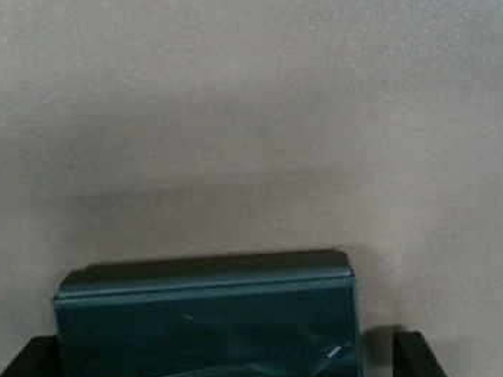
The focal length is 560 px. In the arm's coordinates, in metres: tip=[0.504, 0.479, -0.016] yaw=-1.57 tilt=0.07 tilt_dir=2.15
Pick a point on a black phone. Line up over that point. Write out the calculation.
Black phone: at (208, 371)
Going straight down, the gripper lands at: (229, 344)
Offset right in the picture ≈ 0.000 m
Offset up in the picture ≈ 0.013 m (measured in the arm's xy plane; from this camera angle, the point appears below the landing spot)
Picture right, in the arm's axes = (cos(yaw), sin(yaw)) = (cos(-1.57), sin(-1.57)) = (0.001, -1.000)
Picture up, in the arm's axes = (-sin(yaw), cos(yaw)) = (1.000, 0.001)
Move = offset right * picture right + offset up * picture up = 0.000 * (0.001, -1.000) + 0.013 * (1.000, 0.001) = (0.013, 0.000) m
Goal = tip + move = (0.504, 0.479) + (0.013, 0.000) = (0.517, 0.479) m
Length of the move = sqrt(0.013^2 + 0.000^2) = 0.013 m
Lined up before the move (within 0.02 m)? 0.013 < 0.02, so yes
